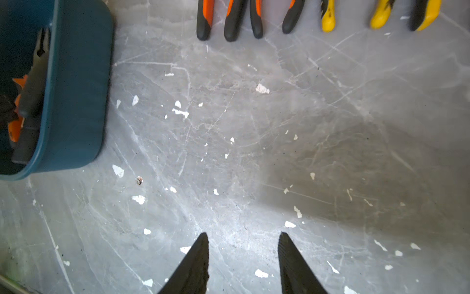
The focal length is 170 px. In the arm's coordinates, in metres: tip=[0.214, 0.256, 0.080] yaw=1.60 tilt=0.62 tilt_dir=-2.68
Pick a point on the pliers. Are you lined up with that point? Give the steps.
Pliers: pixel (425, 13)
Spot straight below the gripper: (262, 209)
Error right in the image ≈ 0.132 m
Error up in the image ≈ 0.154 m
Image right, in the arm's axes = (cos(yaw), sin(yaw)) = (cos(1.60), sin(1.60)) = (-0.029, 1.000)
Image up, in the arm's axes = (-sin(yaw), cos(yaw)) = (-1.000, -0.029)
Move = error right × image right + error up × image up = 0.132 × (-0.029, 1.000) + 0.154 × (-1.000, -0.029) = (-0.158, 0.128) m
Goal = tip + move = (0.214, 0.256) + (-0.158, 0.128) = (0.056, 0.384) m
Distance to move = √((-0.158)² + 0.128²) = 0.203 m
Lined up (within 0.02 m)? 0.203 ≥ 0.02, so no
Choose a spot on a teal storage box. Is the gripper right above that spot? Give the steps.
Teal storage box: pixel (79, 20)
Spot straight below the gripper: (262, 209)
Error right in the image ≈ -0.198 m
Error up in the image ≈ 0.189 m
Image right, in the arm's axes = (cos(yaw), sin(yaw)) = (cos(1.60), sin(1.60)) = (-0.029, 1.000)
Image up, in the arm's axes = (-sin(yaw), cos(yaw)) = (-1.000, -0.029)
Move = error right × image right + error up × image up = -0.198 × (-0.029, 1.000) + 0.189 × (-1.000, -0.029) = (-0.183, -0.203) m
Goal = tip + move = (0.214, 0.256) + (-0.183, -0.203) = (0.031, 0.053) m
Distance to move = √((-0.183)² + (-0.203)²) = 0.273 m
Lined up (within 0.02 m)? 0.273 ≥ 0.02, so no
